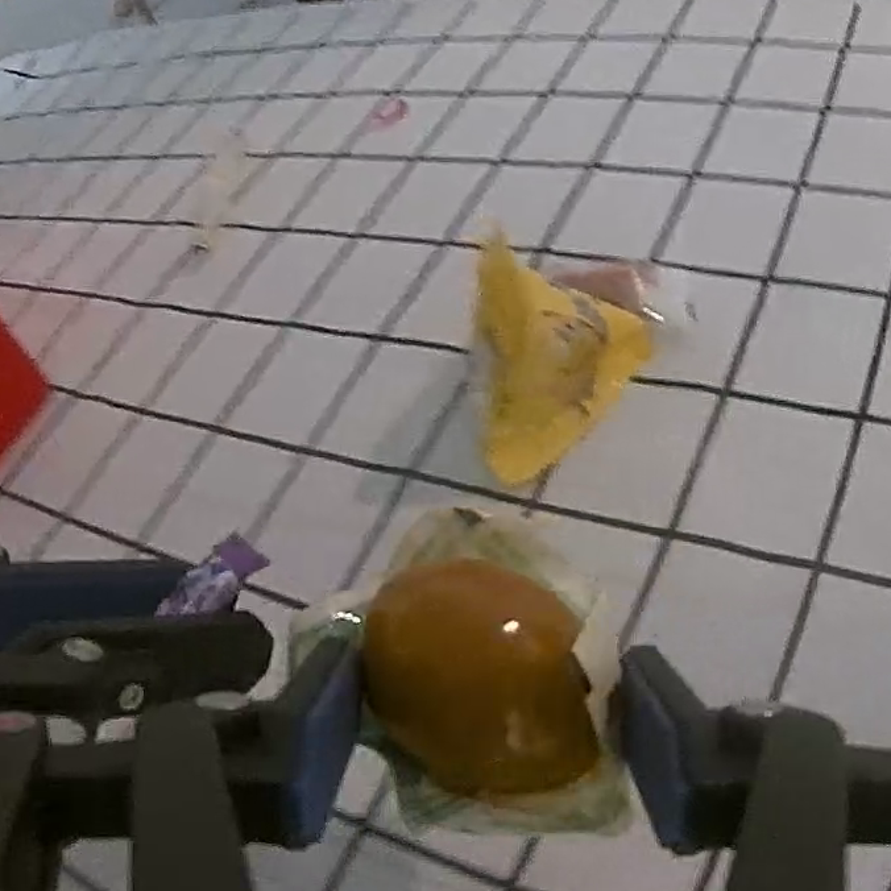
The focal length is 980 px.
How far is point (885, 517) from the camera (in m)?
0.23
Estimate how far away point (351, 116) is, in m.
0.42
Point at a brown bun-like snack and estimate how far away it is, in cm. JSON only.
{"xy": [473, 680], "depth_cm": 12.8}
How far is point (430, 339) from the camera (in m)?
0.31
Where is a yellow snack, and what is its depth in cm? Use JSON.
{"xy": [562, 348], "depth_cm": 25.7}
